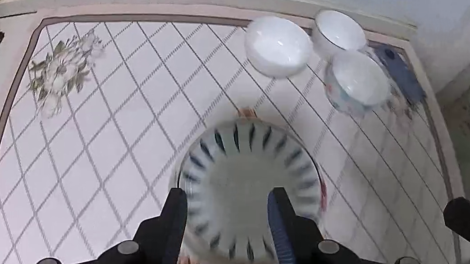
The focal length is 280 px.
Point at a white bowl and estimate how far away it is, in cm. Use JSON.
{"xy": [277, 45], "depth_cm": 43.9}
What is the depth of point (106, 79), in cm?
41.2
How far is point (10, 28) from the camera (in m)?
0.438
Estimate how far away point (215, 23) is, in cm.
49.7
